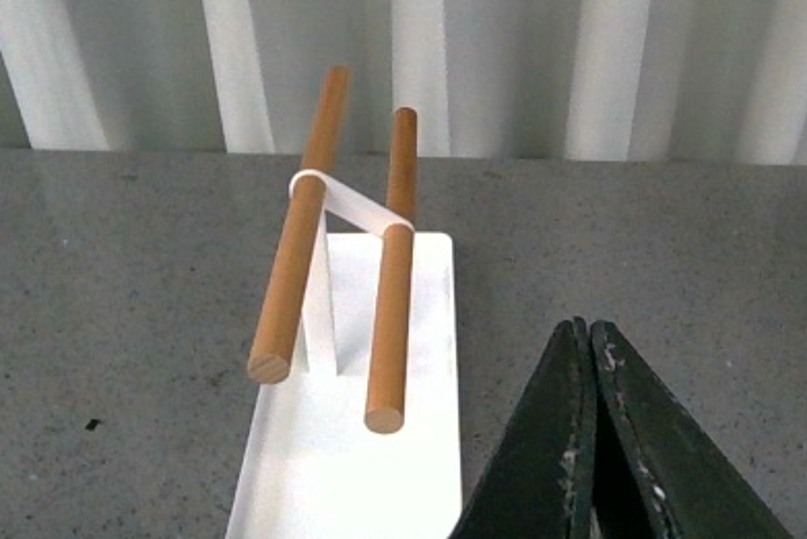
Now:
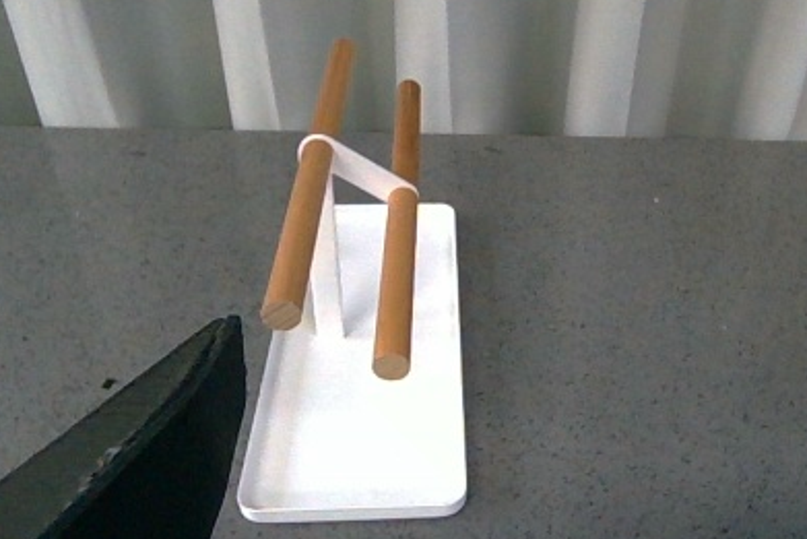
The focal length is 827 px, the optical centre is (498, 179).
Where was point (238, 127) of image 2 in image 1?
[232, 149]
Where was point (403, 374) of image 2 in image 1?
[396, 428]
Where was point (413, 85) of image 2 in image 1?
[410, 113]
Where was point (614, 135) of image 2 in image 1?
[615, 159]
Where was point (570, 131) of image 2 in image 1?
[571, 154]
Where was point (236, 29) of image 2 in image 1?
[229, 51]
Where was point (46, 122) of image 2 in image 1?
[35, 144]
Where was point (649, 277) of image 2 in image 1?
[651, 310]
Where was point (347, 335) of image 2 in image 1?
[341, 372]
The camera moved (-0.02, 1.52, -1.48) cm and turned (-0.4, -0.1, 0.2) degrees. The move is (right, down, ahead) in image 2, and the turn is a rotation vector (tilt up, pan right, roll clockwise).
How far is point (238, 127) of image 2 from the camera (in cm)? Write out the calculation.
Same point in image 1: (232, 149)
Lens distortion: small
Corrected for the turn = (232, 149) rotated by (0.4, 0.1, -0.2) degrees = (233, 144)
Disparity in y = 144 - 127 = 17 px
Pixels from centre = 144 - 179 = -35 px
Depth = (focal length * move down - pixels from centre * move ahead) / disparity = (827 * 1.52 - (-35) * (-1.48)) / 17 = (1257.04 - 51.8) / 17 = 1205.24 / 17 = 70.9 cm
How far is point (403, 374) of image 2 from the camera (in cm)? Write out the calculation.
Same point in image 1: (396, 428)
Lens distortion: small
Corrected for the turn = (396, 428) rotated by (0.4, 0.1, -0.2) degrees = (399, 422)
Disparity in y = 422 - 374 = 48 px
Pixels from centre = 422 - 179 = 243 px
Depth = (focal length * move down - pixels from centre * move ahead) / disparity = (827 * 1.52 - 243 * (-1.48)) / 48 = (1257.04 - (-359.64)) / 48 = 1616.68 / 48 = 33.7 cm
